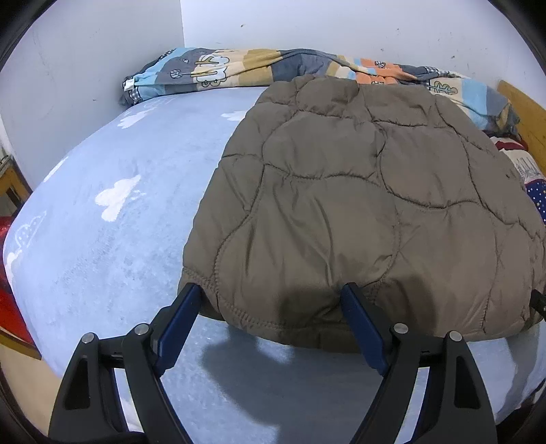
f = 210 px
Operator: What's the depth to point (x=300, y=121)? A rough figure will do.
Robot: 0.17 m
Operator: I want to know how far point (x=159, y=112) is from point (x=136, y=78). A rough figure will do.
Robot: 0.30 m
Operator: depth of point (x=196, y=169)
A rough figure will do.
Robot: 0.28 m
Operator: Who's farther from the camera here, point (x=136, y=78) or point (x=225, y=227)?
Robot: Point (x=136, y=78)
